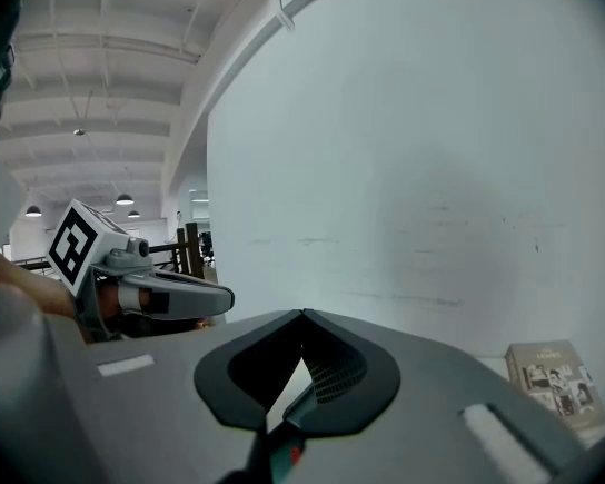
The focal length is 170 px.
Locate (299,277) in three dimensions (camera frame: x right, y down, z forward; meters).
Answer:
(-0.010, 0.127, 0.594)

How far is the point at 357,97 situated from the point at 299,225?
0.418 metres

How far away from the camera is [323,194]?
472mm

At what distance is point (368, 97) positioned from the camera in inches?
12.63

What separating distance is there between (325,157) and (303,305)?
50.6 cm

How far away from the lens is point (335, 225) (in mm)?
462

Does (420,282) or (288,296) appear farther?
(288,296)

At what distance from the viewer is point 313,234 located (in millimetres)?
522

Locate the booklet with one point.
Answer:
(555, 383)

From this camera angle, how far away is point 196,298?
0.414ft

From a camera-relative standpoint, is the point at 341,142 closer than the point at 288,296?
Yes

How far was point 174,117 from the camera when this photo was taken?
2508 mm

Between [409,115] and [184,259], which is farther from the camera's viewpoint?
[184,259]

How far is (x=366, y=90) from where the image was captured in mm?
319

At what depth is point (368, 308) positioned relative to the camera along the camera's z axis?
1.392 feet

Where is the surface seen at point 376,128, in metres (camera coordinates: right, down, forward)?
(0.177, -0.270, 0.331)

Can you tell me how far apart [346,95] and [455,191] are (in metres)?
0.373

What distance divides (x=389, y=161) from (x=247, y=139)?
68.1cm
